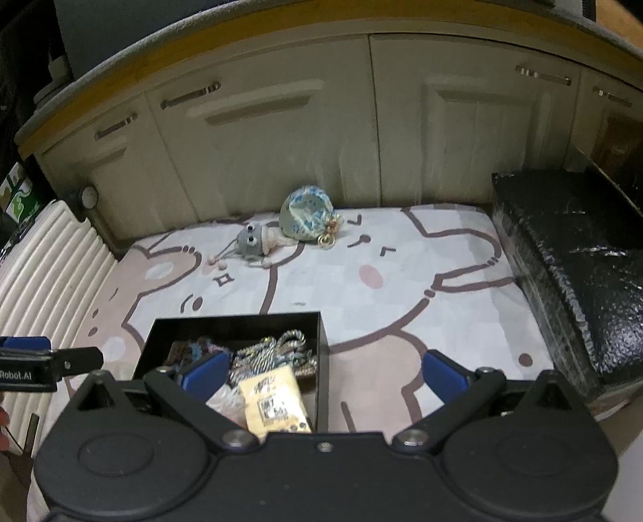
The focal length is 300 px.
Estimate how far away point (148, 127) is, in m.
0.39
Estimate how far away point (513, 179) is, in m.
0.38
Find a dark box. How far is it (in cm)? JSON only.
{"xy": [235, 332], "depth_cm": 31.2}
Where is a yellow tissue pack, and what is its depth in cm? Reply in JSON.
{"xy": [271, 394], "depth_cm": 24.2}
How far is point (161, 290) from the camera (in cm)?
43.7
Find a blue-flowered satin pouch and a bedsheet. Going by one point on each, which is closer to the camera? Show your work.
Blue-flowered satin pouch: at (306, 214), depth ≈ 46.3 cm
Bedsheet: at (407, 281), depth ≈ 38.1 cm
Depths: 38.1 < 46.3
Closer: bedsheet
